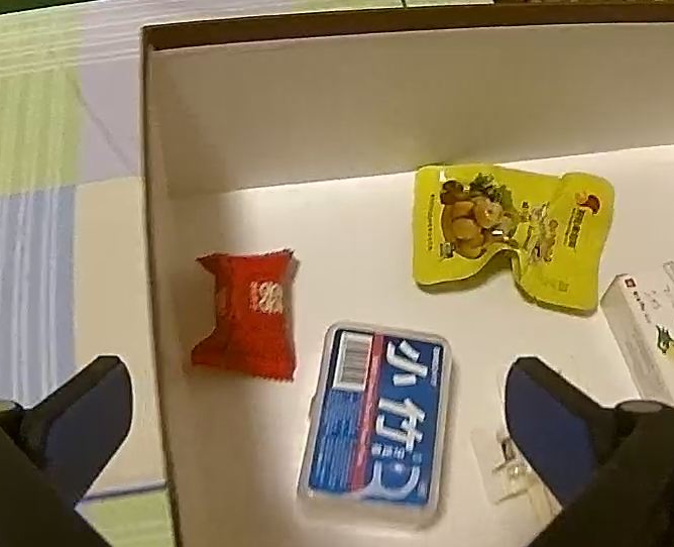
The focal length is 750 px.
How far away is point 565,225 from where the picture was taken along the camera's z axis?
15.42 inches

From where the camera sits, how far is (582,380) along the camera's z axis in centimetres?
35.7

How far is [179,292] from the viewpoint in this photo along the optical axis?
1.163 feet

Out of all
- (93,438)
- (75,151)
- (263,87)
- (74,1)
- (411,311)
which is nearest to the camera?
(93,438)

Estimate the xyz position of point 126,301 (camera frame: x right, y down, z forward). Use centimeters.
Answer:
(-10.3, 1.5, 36.1)

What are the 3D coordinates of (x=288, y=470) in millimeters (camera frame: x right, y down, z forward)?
(-21, 87, 323)

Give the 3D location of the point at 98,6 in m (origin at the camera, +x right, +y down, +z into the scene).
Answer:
(-0.164, -0.180, 0.474)

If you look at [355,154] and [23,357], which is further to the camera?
[355,154]

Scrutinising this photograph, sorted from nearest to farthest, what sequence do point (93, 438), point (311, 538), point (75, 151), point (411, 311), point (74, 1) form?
point (93, 438), point (311, 538), point (411, 311), point (75, 151), point (74, 1)

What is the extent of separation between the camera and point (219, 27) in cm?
30.5

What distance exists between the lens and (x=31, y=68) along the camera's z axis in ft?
1.437

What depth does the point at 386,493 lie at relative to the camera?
289mm

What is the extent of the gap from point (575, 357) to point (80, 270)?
0.253 metres

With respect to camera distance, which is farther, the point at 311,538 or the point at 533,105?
the point at 533,105

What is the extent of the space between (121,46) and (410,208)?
0.215 metres

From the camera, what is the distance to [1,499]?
0.248 ft

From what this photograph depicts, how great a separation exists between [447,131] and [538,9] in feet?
0.288

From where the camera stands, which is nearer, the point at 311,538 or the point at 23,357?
the point at 311,538

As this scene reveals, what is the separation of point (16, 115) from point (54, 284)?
12.5 centimetres

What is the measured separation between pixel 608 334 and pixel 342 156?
16.8 cm

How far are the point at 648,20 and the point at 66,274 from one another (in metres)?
0.324

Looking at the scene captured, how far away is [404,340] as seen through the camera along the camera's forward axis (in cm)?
32.6

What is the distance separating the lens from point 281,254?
1.188 feet
